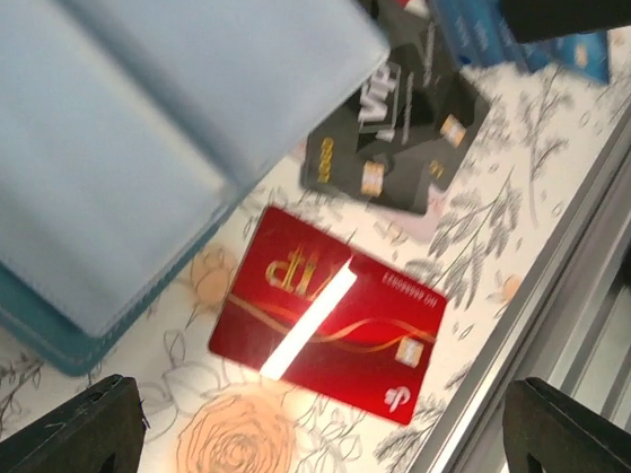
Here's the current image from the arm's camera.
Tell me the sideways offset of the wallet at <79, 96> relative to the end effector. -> 67 millimetres left
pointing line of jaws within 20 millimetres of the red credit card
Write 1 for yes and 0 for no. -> 0
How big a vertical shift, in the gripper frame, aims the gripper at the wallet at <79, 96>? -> 48 millimetres up
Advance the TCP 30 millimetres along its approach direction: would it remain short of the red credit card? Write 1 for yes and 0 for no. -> 1
